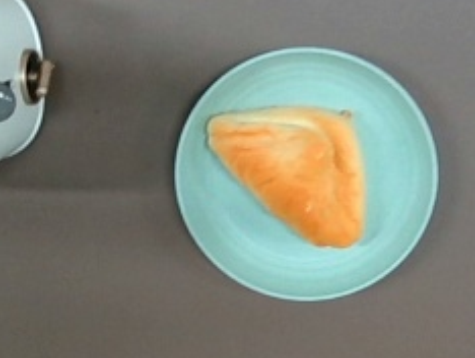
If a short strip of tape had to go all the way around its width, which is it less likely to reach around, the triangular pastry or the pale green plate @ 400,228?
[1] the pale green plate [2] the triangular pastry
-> 1
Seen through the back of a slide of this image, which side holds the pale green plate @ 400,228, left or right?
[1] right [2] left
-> 2
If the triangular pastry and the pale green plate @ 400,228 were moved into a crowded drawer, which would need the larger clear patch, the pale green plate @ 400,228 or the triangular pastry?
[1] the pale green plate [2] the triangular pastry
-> 1
